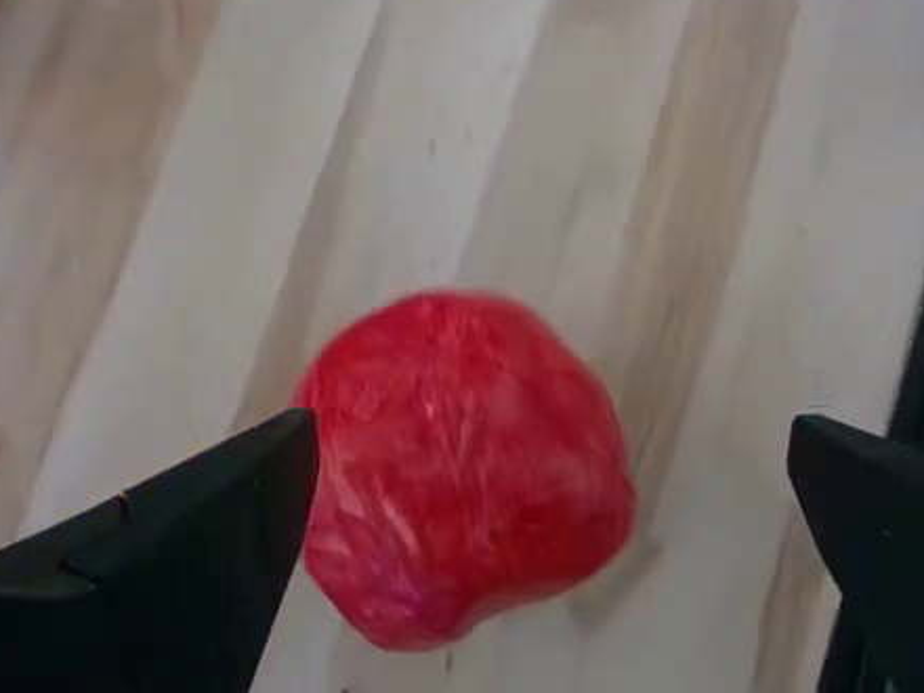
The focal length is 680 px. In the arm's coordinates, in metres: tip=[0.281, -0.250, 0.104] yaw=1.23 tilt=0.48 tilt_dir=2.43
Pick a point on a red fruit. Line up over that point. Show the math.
Red fruit: at (471, 463)
Going straight down, the gripper lands at: (522, 429)
Gap right in the image: about -0.009 m
Gap up in the image: about -0.007 m
Image right, in the arm's axes = (cos(yaw), sin(yaw)) = (cos(1.23), sin(1.23)) = (0.334, 0.942)
Image up, in the arm's axes = (-sin(yaw), cos(yaw)) = (-0.942, 0.334)
Move = gap right * image right + gap up * image up = -0.009 * (0.334, 0.942) + (-0.007) * (-0.942, 0.334) = (0.004, -0.011) m
Target = tip + move = (0.281, -0.250) + (0.004, -0.011) = (0.285, -0.261) m
Distance to move = sqrt(0.004^2 + (-0.011)^2) = 0.012 m
Lined up before moving (within 0.02 m)? 0.012 < 0.02, so yes
